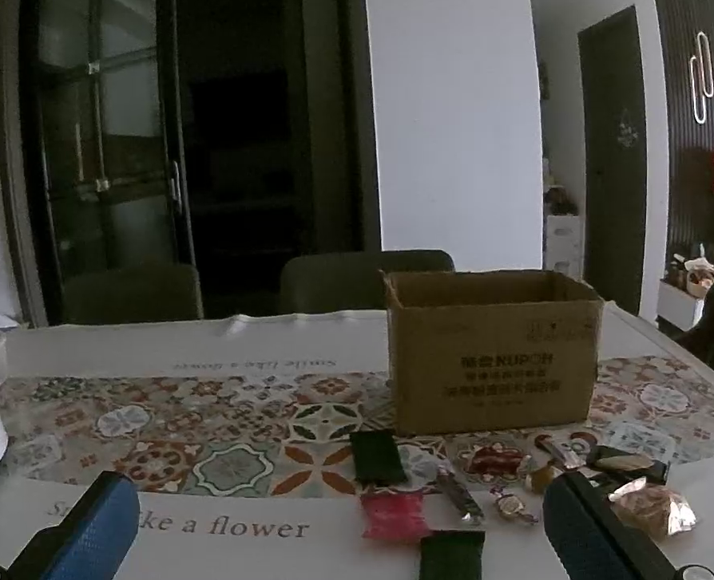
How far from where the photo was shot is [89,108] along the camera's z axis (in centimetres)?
169.9

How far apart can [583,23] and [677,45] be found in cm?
115.7

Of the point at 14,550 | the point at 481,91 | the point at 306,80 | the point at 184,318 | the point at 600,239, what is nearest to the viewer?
the point at 14,550

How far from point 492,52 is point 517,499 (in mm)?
1581

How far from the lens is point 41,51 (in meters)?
1.614

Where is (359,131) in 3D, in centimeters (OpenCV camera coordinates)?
(1.2, -54.3, 161.6)

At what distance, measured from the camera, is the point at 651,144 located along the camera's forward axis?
8.128 ft

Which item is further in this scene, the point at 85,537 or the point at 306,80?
the point at 306,80

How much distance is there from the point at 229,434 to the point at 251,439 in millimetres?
34

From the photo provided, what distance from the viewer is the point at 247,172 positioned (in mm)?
1813

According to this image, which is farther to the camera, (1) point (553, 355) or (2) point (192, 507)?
(1) point (553, 355)

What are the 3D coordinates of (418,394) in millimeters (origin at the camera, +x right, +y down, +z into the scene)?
(65, 109, 506)

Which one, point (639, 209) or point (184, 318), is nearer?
point (184, 318)

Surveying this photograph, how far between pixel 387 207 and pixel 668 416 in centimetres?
128.0

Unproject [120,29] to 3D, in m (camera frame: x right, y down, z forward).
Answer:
(-0.928, -1.073, 1.614)

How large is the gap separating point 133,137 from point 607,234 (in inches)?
121.07

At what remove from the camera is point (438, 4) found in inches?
58.76

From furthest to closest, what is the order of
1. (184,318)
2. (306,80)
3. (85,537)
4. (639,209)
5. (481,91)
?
(639,209) → (306,80) → (481,91) → (184,318) → (85,537)

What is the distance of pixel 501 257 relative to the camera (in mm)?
1724

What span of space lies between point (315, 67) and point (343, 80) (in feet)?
0.441

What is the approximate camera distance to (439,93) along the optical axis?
1578 millimetres

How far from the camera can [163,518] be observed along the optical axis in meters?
0.393

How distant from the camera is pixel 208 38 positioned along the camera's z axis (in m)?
1.660
